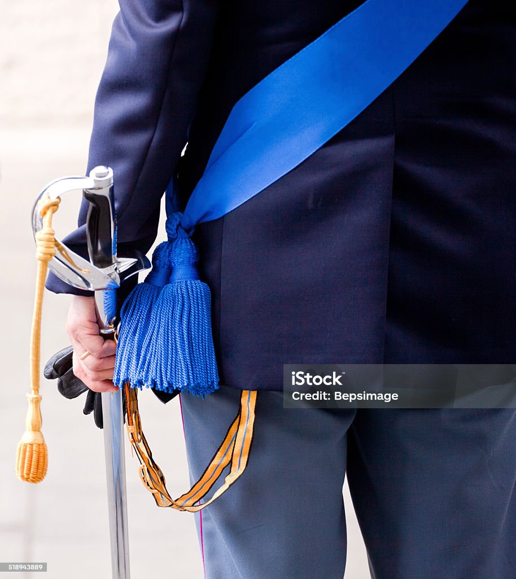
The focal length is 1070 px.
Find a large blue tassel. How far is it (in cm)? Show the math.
Pixel: (169, 323)
Endpoints: (164, 390), (176, 212)
Size in the image = sqrt((176 - 164)^2 + (390 - 212)^2) = 178 px
True size ≈ 19.6 cm
Depth = focal length * true size / size in the image = 1070 * 19.6 / 178 = 117.8 cm
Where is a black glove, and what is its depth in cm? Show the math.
Pixel: (79, 386)
Endpoints: (43, 370), (165, 403)
Size in the image = sqrt((165 - 43)^2 + (403 - 370)^2) = 126 px
True size ≈ 16.0 cm
Depth = focal length * true size / size in the image = 1070 * 16.0 / 126 = 135.9 cm
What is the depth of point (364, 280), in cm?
112.3
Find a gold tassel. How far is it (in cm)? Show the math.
Pixel: (32, 432)
Endpoints: (30, 480), (48, 198)
Size in the image = sqrt((48 - 30)^2 + (480 - 198)^2) = 283 px
True size ≈ 29.2 cm
Depth = focal length * true size / size in the image = 1070 * 29.2 / 283 = 110.4 cm
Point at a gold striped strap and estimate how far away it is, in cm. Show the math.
Pixel: (216, 465)
Endpoints: (140, 462), (249, 448)
Size in the image = sqrt((249 - 140)^2 + (462 - 448)^2) = 110 px
True size ≈ 12.6 cm
Depth = focal length * true size / size in the image = 1070 * 12.6 / 110 = 122.6 cm
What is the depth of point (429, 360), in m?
1.166
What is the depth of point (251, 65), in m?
1.123
